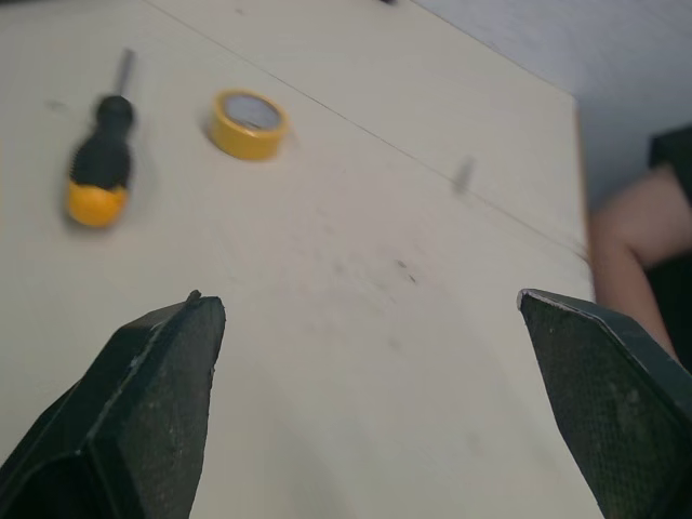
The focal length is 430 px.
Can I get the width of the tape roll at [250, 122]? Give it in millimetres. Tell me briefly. The tape roll at [250, 122] measures 44 mm across.
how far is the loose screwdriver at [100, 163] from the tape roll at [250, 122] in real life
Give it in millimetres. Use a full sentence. The loose screwdriver at [100, 163] lies at a distance from the tape roll at [250, 122] of about 98 mm.
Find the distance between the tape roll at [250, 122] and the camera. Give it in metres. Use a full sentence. The z-distance from the camera to the tape roll at [250, 122] is 0.26 m.
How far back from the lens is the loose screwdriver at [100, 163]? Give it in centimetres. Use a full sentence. The loose screwdriver at [100, 163] is at a depth of 19 cm.
